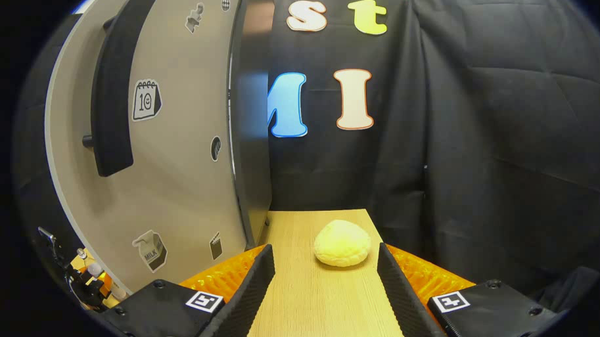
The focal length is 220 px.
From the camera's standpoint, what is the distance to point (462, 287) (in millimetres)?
66

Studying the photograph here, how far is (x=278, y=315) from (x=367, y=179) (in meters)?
0.738

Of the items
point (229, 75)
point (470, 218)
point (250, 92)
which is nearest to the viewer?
point (229, 75)

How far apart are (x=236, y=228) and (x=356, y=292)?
313 mm

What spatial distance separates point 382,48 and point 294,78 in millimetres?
463

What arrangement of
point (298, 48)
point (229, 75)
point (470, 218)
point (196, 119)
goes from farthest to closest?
point (298, 48)
point (470, 218)
point (229, 75)
point (196, 119)

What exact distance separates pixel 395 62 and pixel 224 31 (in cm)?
81.9

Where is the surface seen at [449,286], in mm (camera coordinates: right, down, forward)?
(74, 71, 72)

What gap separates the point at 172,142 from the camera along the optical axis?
8.50 inches

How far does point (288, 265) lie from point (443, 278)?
51.0 cm

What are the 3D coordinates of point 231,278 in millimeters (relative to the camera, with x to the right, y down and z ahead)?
(-41, 70, 101)

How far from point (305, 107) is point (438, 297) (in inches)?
33.05

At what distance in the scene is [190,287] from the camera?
0.276 ft

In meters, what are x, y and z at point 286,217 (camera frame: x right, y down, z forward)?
(-0.060, 0.227, 0.849)

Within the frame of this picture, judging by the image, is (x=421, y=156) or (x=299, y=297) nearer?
(x=299, y=297)

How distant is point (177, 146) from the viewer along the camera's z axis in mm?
227

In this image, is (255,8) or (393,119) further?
(393,119)

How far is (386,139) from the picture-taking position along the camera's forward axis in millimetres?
861

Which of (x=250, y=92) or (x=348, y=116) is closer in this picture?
(x=250, y=92)

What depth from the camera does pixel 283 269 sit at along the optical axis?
1.643 feet

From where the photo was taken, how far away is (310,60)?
78.5cm

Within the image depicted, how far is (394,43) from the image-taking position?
0.768 meters

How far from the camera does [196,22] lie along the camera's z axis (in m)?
0.192
